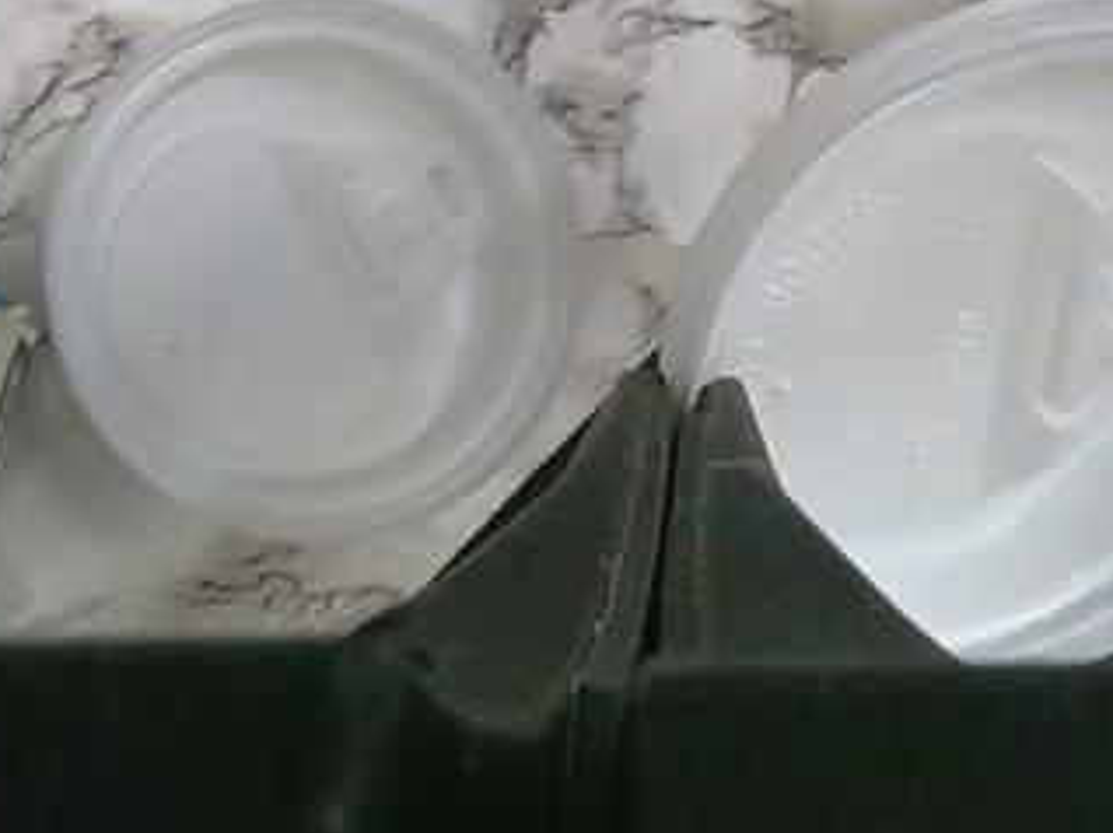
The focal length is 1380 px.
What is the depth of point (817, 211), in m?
0.142
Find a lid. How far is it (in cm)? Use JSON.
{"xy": [309, 243], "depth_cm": 24.1}
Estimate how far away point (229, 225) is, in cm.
23.3
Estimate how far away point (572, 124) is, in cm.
29.5
